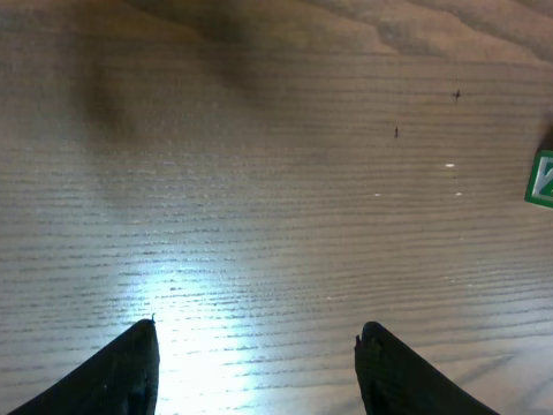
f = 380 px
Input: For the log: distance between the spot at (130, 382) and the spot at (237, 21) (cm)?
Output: Around 13.5 cm.
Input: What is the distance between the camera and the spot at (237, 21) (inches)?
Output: I'd say 5.9 in.
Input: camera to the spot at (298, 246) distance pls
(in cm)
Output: The depth is 18.3 cm.
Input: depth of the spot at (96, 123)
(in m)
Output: Close to 0.142 m.
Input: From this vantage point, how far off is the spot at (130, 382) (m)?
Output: Looks like 0.075 m.
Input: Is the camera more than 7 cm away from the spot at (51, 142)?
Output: Yes
